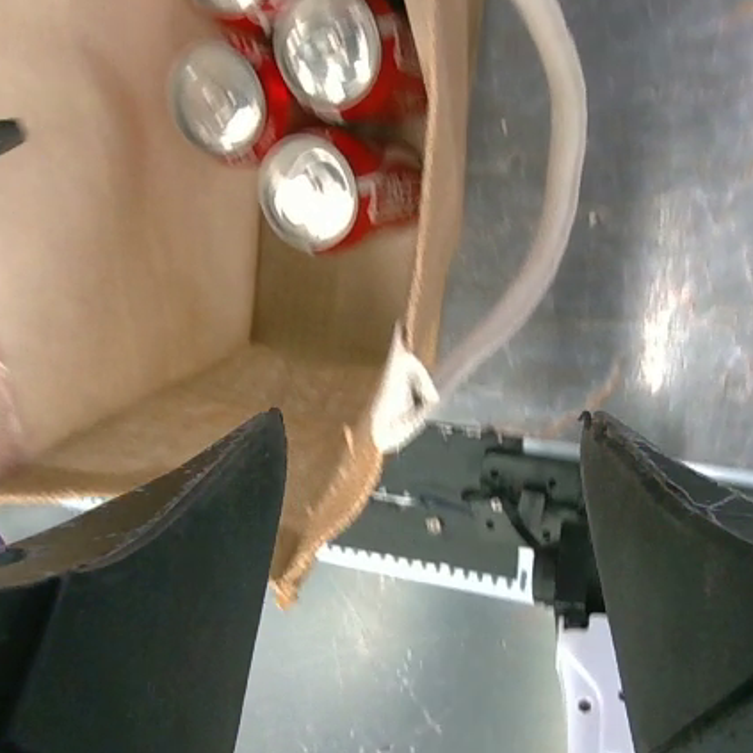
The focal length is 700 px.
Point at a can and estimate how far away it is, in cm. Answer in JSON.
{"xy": [335, 186], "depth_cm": 34.7}
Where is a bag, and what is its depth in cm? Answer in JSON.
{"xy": [97, 305], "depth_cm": 35.5}
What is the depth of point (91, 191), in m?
0.35
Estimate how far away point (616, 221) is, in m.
0.43
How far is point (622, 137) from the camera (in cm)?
41.5
